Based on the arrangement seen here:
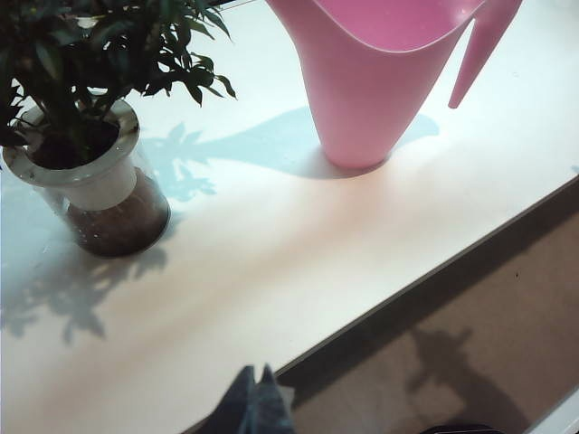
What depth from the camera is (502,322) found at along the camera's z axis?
1.09 metres

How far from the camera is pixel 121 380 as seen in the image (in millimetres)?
379

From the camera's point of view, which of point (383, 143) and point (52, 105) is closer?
point (52, 105)

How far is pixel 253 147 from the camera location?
0.54m

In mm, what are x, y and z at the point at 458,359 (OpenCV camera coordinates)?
(405, 356, 1039)

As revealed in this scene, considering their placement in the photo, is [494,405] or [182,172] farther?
[494,405]

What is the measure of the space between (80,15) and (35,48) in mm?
36

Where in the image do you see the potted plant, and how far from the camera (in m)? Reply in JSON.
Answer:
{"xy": [86, 117], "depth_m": 0.357}

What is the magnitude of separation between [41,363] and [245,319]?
0.19 metres

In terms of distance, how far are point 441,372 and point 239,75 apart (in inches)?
33.36

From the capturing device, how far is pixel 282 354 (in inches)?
15.54

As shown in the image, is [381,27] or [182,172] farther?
[182,172]

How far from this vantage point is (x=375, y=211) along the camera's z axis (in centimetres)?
48.6

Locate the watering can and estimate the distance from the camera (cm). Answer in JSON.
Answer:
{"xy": [371, 91], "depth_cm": 37.7}

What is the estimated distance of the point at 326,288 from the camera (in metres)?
0.43

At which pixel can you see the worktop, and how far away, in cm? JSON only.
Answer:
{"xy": [270, 271], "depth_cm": 44.1}

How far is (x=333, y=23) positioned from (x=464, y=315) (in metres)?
0.98

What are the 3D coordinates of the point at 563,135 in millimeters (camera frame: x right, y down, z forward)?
(362, -113, 561)

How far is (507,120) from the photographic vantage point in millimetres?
573

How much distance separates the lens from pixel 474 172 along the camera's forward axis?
522 millimetres
